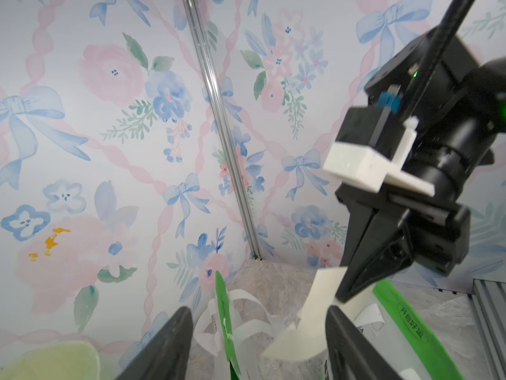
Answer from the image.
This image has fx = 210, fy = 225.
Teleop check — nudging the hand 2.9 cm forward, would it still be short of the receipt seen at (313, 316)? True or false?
True.
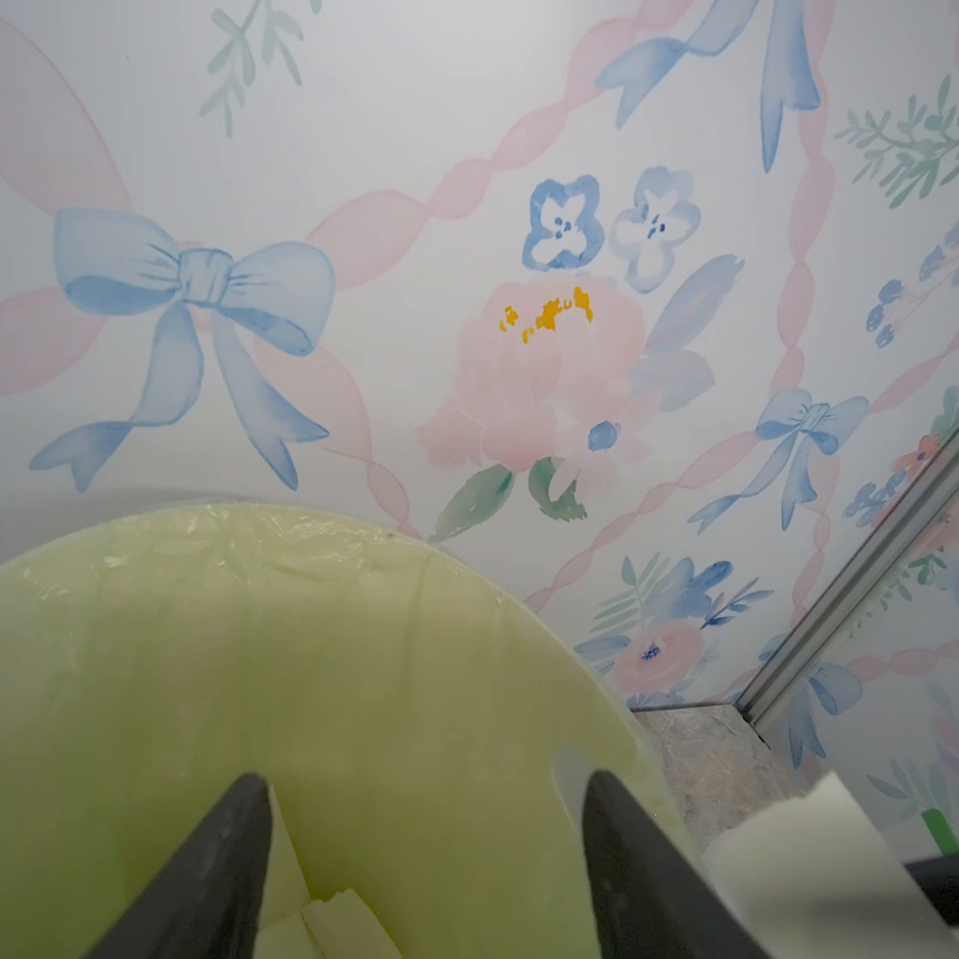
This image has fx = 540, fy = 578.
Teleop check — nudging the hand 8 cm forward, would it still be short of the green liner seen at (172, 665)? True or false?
True.
